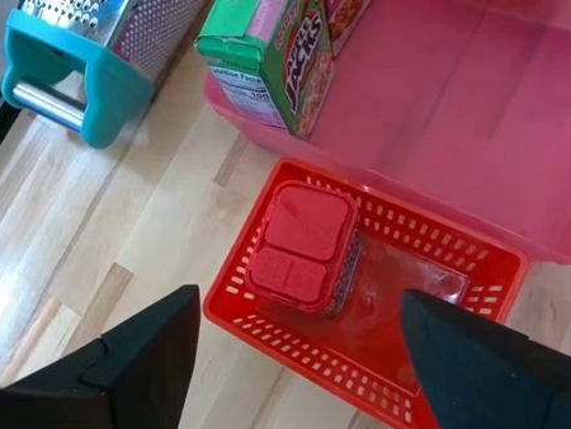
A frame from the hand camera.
Carrying the translucent pink tray at 492,118 to the green box at 264,42 means a horizontal move to the left in the frame.
The vertical direction in the picture that takes the translucent pink tray at 492,118 to the orange basket at 343,349 is down.
In this picture, the translucent pink tray at 492,118 is positioned, with respect to the orange basket at 343,349, to the right.
the on-screen vertical direction for getting the green box at 264,42 to the orange basket at 343,349 is down
